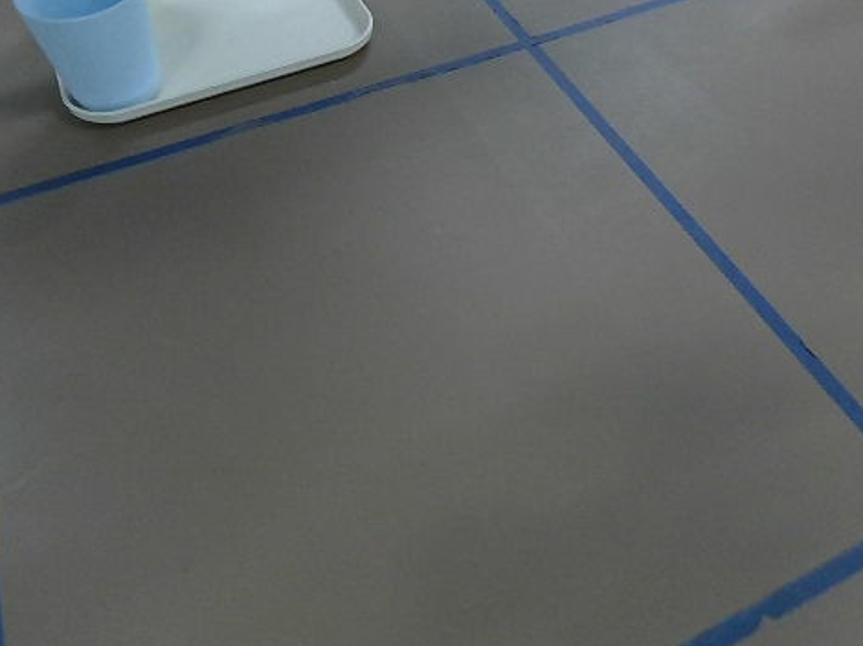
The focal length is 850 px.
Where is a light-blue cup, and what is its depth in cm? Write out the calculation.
Location: (81, 4)
Opposite edges: (39, 44), (149, 23)
Apparent size = √((149 - 39)² + (44 - 23)²) = 112 px
Actual size ≈ 6.8 cm
Distance = focal length · actual size / apparent size = 850 · 6.8 / 112 = 51.6 cm
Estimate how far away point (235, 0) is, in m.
0.671
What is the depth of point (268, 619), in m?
0.357
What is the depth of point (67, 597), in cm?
36.3
